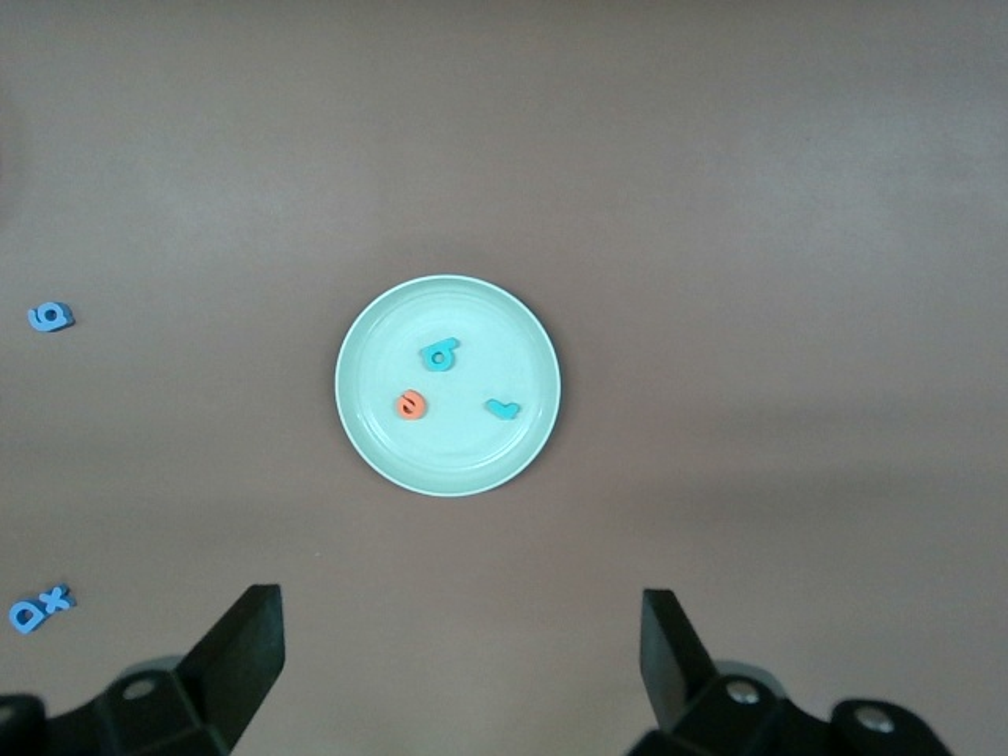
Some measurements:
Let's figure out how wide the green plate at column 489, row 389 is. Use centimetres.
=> About 19.8 centimetres across.
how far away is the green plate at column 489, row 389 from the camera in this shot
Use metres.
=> 0.557 metres.
